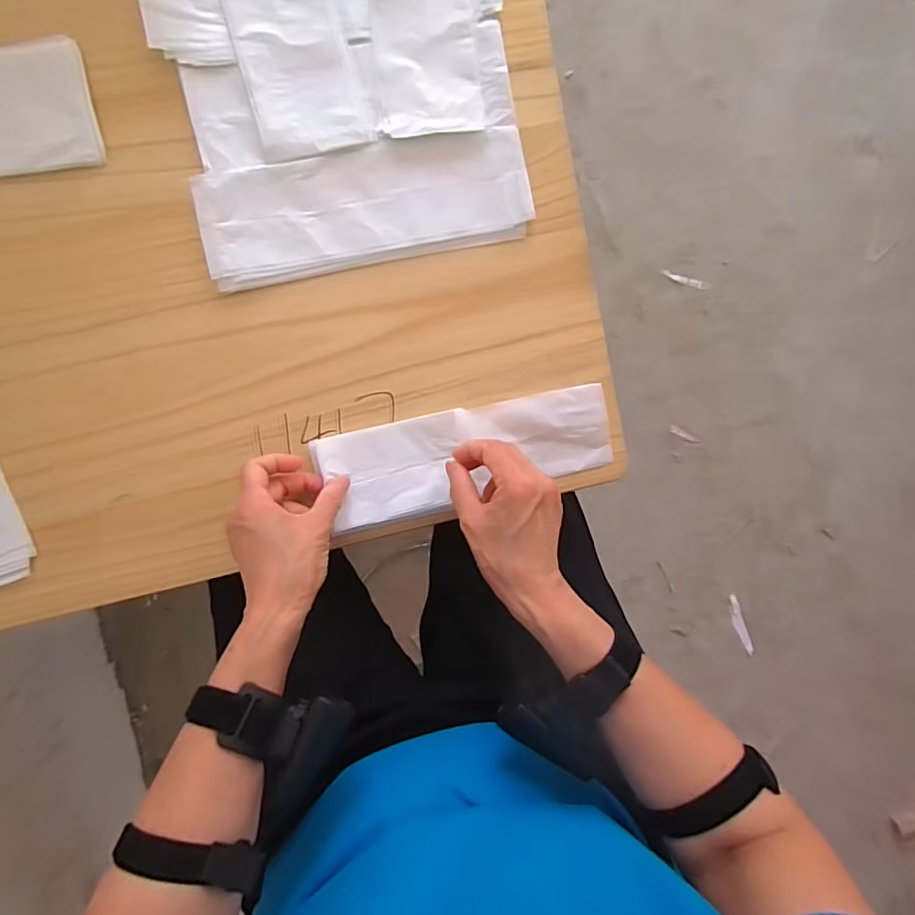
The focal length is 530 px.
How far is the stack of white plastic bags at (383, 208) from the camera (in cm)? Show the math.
Opposite edges: (201, 235), (528, 174)
Physical size ~ 26.7 cm
Size in pixels = sqrt((528 - 201)**2 + (235 - 174)**2) = 333 px
Depth = focal length * physical size / size in pixels = 530 * 26.7 / 333 = 42.5 cm
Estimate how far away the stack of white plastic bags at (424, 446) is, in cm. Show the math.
Opposite edges: (315, 470), (607, 407)
Physical size ~ 25.4 cm
Size in pixels = sqrt((607 - 315)**2 + (470 - 407)**2) = 299 px
Depth = focal length * physical size / size in pixels = 530 * 25.4 / 299 = 45.0 cm
